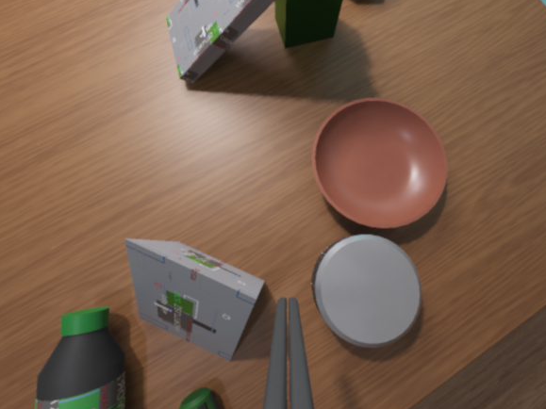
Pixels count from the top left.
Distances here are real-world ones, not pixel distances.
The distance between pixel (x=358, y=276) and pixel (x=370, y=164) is 10.9 cm.
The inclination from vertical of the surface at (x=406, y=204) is 50°.
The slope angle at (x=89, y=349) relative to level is 49°.
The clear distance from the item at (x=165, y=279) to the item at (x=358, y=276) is 4.1 cm.
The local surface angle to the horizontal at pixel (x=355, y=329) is 0°.
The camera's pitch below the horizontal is 81°.
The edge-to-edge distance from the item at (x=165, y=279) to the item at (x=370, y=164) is 8.7 cm.
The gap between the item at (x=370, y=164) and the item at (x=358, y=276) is 0.7 cm.
